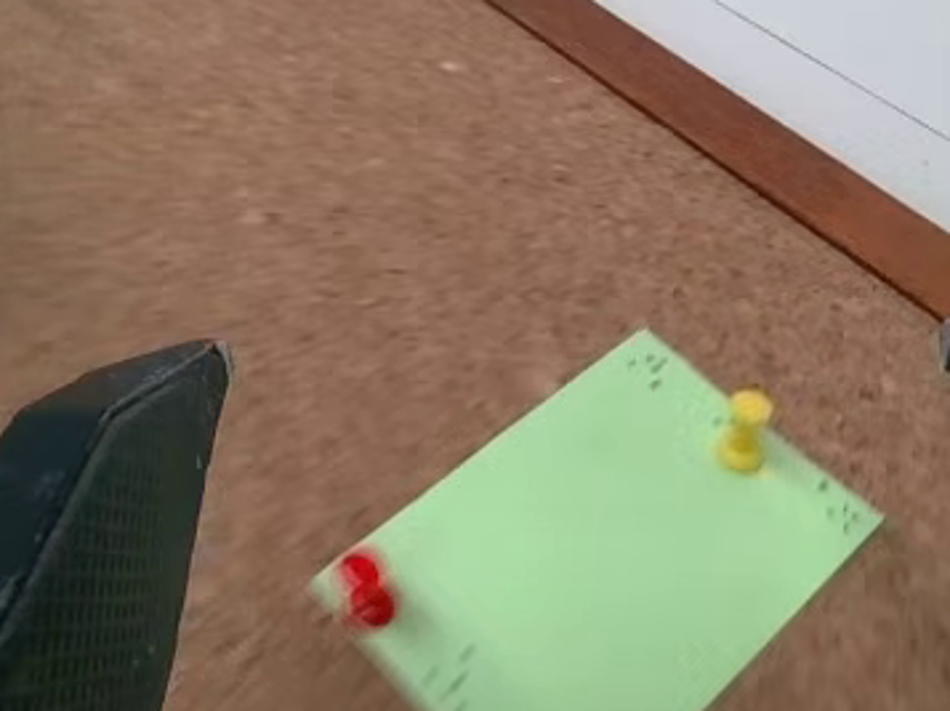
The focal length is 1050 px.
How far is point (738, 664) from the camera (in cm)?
14.9
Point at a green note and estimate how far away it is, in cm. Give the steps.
Position in the image: (589, 576)
Edges: (467, 463), (714, 698)
Size in pixels = sqrt((714 - 467)^2 + (698 - 463)^2) = 341 px
Actual size ≈ 5.1 cm
Depth = focal length * actual size / size in pixels = 1050 * 5.1 / 341 = 15.7 cm
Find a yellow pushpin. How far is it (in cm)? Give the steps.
Position in the image: (749, 408)
Edges: (736, 469), (757, 392)
Size in pixels = sqrt((757 - 736)^2 + (469 - 392)^2) = 80 px
Actual size ≈ 1.3 cm
Depth = focal length * actual size / size in pixels = 1050 * 1.3 / 80 = 17.1 cm
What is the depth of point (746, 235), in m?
0.202
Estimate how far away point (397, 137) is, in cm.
21.9
